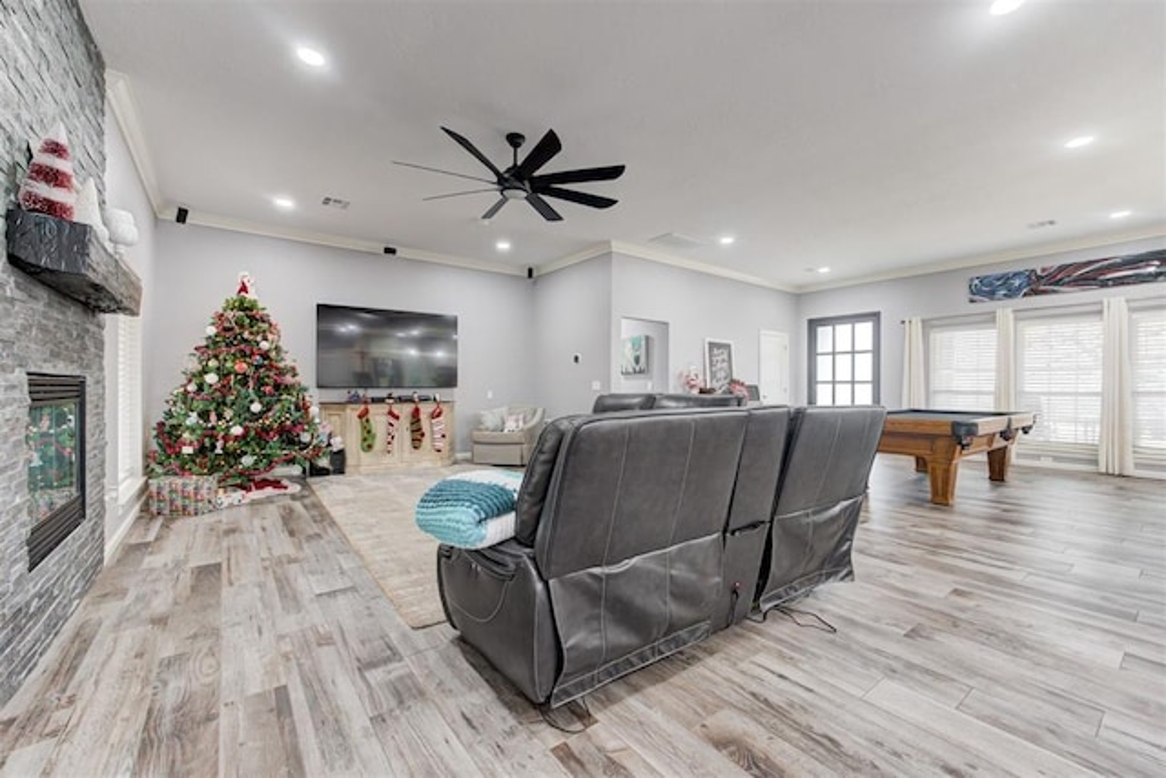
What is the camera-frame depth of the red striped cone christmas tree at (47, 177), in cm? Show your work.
Edge pixels: (61, 122), (52, 216)
True span across the line of sight: about 33.4 cm
Span in the image = sqrt((61 - 52)^2 + (216 - 122)^2) = 94 px
Focal length: about 510 px
Distance from the camera = focal length * true span / span in the image = 510 * 33.4 / 94 = 181.2 cm
